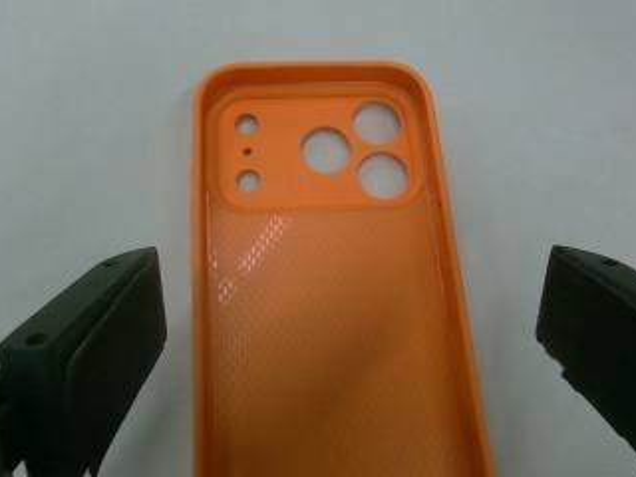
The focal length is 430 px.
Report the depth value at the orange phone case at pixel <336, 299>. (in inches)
5.1 inches.
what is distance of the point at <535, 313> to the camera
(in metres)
Roughly 0.136 metres from the viewpoint.
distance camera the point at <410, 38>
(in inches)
That's 6.4 inches.
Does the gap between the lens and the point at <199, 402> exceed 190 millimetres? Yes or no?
no
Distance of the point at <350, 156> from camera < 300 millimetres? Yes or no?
yes
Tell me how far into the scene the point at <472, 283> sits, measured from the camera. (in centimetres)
The camera is 13.6 centimetres from the point at <472, 283>.
